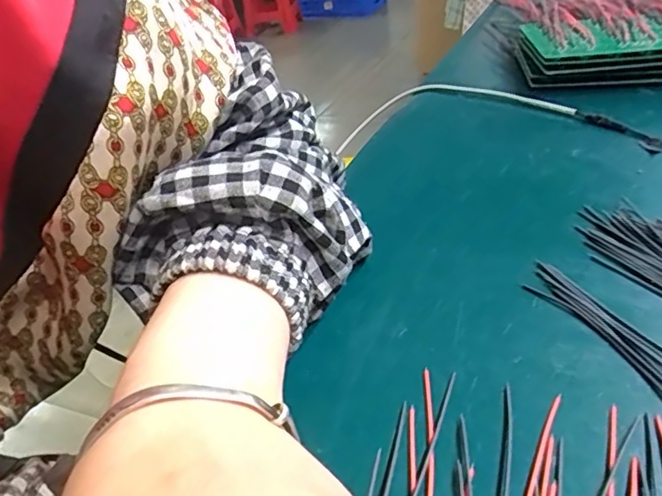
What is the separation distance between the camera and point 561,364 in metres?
0.226

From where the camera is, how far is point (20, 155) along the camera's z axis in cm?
20.3

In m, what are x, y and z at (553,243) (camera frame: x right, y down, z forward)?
(0.118, -0.002, 0.288)

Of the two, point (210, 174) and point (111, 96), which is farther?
point (210, 174)

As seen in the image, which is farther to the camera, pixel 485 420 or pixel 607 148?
pixel 607 148

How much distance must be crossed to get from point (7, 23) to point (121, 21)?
0.040 meters

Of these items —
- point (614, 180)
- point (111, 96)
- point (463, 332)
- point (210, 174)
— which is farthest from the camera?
point (614, 180)

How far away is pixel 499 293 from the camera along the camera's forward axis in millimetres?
264

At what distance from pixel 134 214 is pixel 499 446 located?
0.547 feet

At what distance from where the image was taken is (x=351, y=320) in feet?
0.861

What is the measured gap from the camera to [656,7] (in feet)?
1.557

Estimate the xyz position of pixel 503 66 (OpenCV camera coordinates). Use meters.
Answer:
(0.177, -0.185, 0.562)

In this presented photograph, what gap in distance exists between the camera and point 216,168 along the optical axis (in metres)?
0.223

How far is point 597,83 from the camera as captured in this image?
1.435 ft

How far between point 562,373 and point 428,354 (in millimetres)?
55

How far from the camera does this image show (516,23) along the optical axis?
526 mm

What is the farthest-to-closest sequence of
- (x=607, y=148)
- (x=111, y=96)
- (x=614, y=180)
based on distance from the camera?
(x=607, y=148) → (x=614, y=180) → (x=111, y=96)

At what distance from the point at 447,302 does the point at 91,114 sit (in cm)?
17.1

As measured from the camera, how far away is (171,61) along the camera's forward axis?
225 mm

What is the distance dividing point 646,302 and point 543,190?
10.4 cm

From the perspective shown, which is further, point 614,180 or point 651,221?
point 614,180

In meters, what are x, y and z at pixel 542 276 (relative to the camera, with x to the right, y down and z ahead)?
(0.105, 0.014, 0.269)

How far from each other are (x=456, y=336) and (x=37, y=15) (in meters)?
0.201
